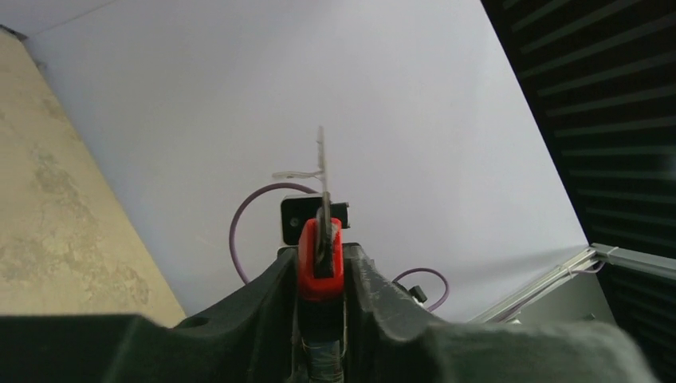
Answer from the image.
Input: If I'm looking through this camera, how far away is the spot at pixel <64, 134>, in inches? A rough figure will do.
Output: The camera is 24 in from the spot at pixel <64, 134>.
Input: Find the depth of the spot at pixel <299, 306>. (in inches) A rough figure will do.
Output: Maybe 5 in.
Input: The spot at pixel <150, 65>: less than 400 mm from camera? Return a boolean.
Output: false
